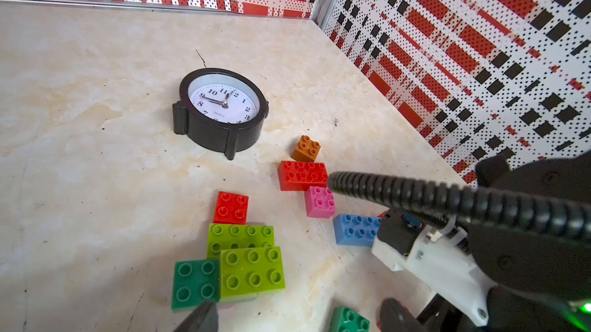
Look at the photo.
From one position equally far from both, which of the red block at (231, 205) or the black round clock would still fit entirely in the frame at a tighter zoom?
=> the red block
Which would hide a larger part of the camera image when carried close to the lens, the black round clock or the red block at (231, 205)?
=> the black round clock
